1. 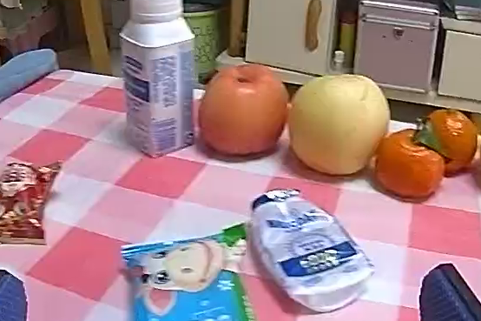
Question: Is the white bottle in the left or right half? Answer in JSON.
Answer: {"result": "left"}

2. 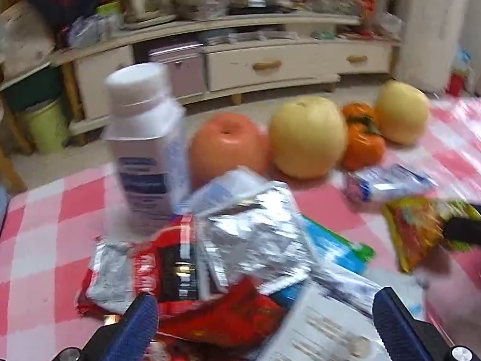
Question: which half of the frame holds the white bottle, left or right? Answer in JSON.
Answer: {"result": "left"}

